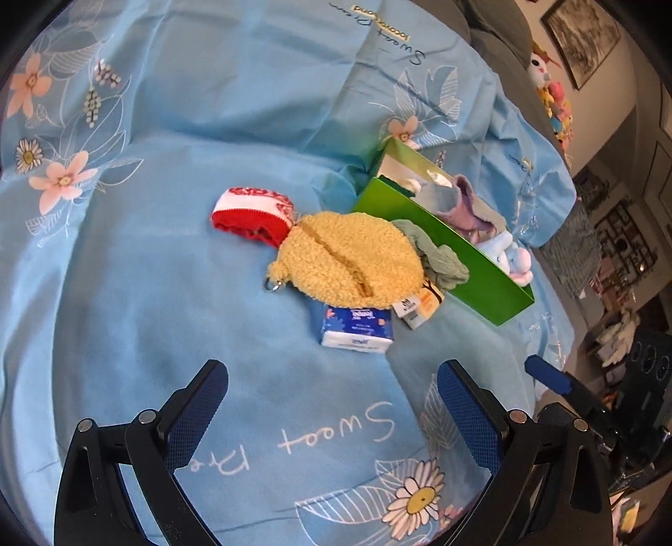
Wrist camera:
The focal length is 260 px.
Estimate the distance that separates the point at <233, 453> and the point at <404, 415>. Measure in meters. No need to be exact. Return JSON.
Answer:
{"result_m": 0.13}
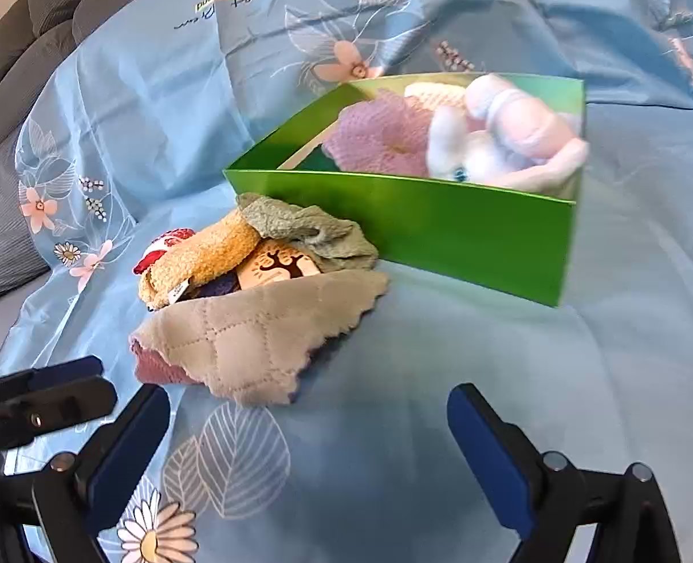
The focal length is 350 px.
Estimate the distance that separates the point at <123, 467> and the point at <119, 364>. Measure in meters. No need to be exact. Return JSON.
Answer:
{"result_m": 0.25}
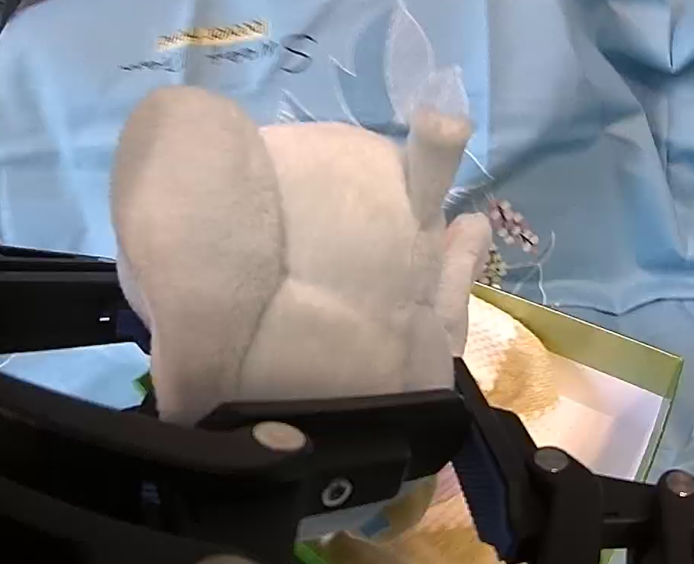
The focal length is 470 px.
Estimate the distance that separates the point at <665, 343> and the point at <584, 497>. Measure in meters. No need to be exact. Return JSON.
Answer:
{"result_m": 0.36}
